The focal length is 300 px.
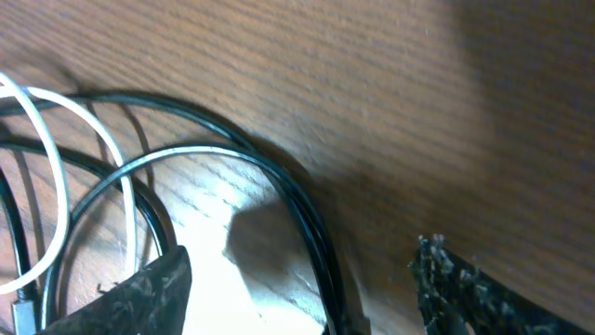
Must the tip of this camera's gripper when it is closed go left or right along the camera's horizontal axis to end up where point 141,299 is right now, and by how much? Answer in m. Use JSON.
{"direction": "left", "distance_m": 0.036}

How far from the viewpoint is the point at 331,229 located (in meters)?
0.106

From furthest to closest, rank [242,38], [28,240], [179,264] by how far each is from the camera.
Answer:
[28,240]
[242,38]
[179,264]

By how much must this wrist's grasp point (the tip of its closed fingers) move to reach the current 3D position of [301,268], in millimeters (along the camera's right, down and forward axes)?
(3, 2, 13)

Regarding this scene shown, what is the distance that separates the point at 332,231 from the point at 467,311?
5.0cm

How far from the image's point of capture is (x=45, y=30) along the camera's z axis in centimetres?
12.8

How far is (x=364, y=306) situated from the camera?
104mm

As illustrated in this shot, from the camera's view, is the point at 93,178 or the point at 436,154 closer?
the point at 436,154

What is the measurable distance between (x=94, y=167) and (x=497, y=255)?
15.4 centimetres

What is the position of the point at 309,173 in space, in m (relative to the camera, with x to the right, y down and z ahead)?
(0.005, 0.003, 0.107)

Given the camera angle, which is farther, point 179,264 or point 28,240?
point 28,240

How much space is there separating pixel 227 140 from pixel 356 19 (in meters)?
0.063

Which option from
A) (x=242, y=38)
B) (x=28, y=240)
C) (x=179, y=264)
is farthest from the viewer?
(x=28, y=240)

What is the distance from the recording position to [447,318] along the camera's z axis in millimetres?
66

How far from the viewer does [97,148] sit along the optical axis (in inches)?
4.90

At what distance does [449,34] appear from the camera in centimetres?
9.7

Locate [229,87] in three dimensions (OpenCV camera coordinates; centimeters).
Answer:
(-2.5, -3.0, 11.3)

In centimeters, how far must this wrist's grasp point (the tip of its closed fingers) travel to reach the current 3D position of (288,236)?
1.7

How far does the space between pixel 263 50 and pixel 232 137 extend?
0.110 feet

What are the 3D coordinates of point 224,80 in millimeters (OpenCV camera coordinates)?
(-26, -32, 113)

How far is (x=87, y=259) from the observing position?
126 mm

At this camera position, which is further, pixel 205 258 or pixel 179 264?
pixel 205 258

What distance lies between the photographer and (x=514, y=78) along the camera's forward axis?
0.093m

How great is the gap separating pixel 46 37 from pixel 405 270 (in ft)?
0.564

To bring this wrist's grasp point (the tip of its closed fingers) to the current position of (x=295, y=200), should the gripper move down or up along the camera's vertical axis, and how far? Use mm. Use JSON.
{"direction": "up", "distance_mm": 23}

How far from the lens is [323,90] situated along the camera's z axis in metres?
0.106

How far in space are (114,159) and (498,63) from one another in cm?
14.2
